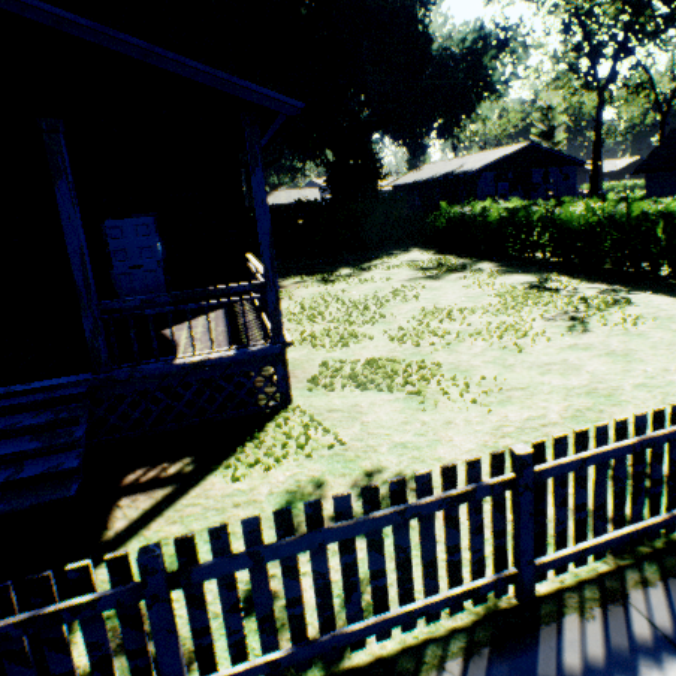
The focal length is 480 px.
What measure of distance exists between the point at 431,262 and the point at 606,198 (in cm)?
2370

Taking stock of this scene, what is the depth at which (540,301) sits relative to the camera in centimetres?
1281

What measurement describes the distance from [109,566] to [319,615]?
138 centimetres

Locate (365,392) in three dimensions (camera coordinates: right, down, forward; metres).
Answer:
(0.49, 0.89, 8.10)

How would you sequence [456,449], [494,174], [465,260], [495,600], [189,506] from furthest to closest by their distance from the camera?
1. [494,174]
2. [465,260]
3. [456,449]
4. [189,506]
5. [495,600]

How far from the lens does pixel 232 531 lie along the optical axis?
510 cm

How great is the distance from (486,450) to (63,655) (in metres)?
4.51

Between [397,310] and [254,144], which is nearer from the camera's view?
[254,144]

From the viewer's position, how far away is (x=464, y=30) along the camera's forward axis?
3630 centimetres

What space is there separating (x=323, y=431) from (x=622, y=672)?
14.3ft

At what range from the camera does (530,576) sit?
372 cm

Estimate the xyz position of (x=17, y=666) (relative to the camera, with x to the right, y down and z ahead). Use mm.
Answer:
(-1769, 1808, 2968)

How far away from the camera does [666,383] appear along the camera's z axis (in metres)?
7.12

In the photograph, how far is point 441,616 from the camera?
3.80m

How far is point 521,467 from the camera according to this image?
3.44 meters

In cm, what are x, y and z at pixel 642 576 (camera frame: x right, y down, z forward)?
(239, 185, 375)

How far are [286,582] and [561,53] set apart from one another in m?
44.2

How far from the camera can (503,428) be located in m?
6.41

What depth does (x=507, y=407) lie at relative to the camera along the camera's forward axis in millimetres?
6981

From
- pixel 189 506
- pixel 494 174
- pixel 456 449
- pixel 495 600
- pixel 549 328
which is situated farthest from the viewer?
pixel 494 174

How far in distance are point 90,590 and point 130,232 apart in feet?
31.9

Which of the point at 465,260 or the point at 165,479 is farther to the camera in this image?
the point at 465,260
